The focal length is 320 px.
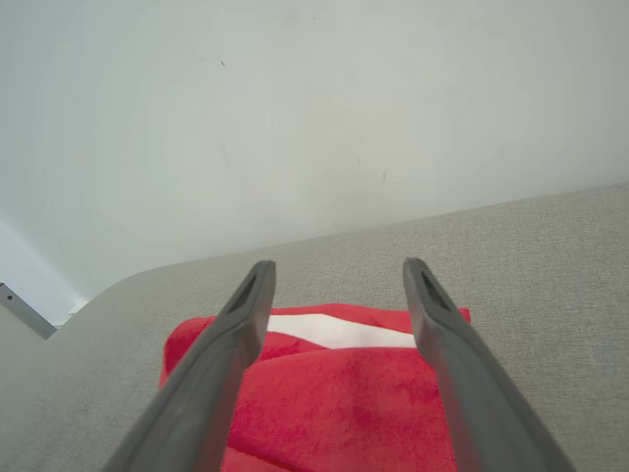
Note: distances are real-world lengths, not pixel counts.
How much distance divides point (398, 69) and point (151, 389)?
1.490ft

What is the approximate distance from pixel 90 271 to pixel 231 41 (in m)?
0.763

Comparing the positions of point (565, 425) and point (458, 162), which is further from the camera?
point (458, 162)

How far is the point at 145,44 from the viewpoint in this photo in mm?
521

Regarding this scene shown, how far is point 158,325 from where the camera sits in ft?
1.263

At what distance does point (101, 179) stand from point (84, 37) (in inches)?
10.85

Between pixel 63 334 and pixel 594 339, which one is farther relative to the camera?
pixel 63 334

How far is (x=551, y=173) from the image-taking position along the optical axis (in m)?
0.416

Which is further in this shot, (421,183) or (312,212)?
(312,212)

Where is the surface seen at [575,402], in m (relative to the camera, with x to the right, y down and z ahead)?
(0.138, 0.089, 0.153)

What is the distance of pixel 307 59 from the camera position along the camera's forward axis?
1.479 feet

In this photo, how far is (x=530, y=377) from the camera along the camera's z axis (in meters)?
0.173

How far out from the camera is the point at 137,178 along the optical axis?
68.1cm

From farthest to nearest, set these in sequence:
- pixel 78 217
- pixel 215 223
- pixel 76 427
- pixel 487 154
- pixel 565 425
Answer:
1. pixel 78 217
2. pixel 215 223
3. pixel 487 154
4. pixel 76 427
5. pixel 565 425

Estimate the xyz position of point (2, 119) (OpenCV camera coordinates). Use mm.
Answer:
(-656, -245, 714)

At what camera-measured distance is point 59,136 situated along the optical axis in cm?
68.6

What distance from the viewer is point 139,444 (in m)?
0.056

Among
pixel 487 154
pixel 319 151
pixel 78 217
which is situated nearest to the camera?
pixel 487 154

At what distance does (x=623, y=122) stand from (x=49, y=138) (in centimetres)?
99.1

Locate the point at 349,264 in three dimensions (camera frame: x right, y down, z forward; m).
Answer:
(0.038, 0.031, 0.345)

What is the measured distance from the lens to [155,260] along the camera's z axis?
2.650 feet

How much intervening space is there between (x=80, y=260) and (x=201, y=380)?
1.035 m

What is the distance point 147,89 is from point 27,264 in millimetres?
714
